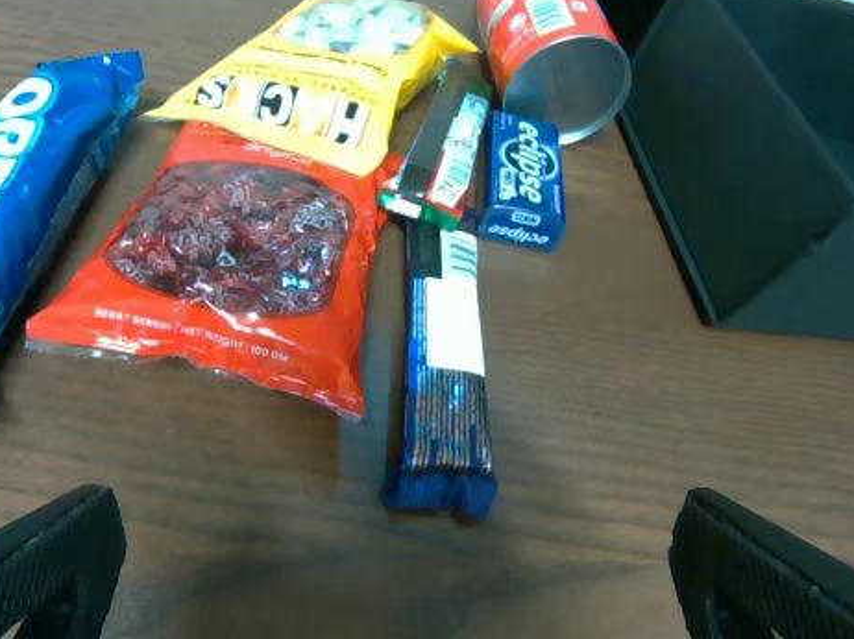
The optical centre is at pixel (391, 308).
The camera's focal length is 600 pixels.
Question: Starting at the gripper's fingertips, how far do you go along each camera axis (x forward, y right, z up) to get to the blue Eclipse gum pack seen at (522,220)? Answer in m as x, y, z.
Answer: (0.183, 0.061, 0.074)

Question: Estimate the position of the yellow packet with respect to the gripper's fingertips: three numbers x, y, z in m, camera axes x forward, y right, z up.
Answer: (0.182, -0.038, 0.134)

